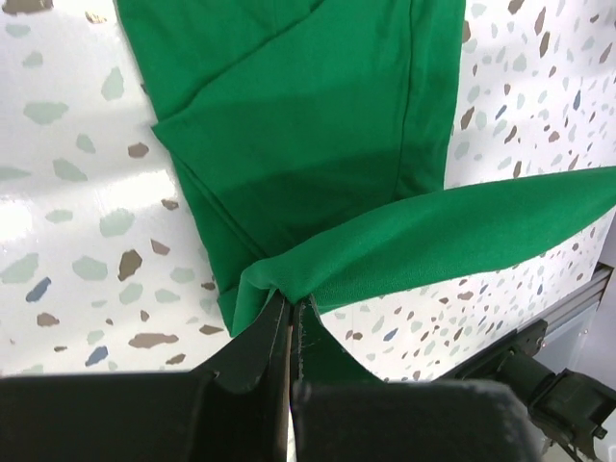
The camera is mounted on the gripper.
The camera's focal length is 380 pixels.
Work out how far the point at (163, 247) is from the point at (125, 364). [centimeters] Just about 8.7 centimetres.
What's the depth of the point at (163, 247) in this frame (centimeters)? Close to 22.8 centimetres.
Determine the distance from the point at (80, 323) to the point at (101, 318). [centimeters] Approximately 1.1 centimetres.
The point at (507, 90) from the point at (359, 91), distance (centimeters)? Best guess: 17.3 centimetres.
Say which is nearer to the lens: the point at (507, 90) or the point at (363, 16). The nearer one is the point at (363, 16).
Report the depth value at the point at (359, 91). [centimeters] I'd estimate 24.7 centimetres.
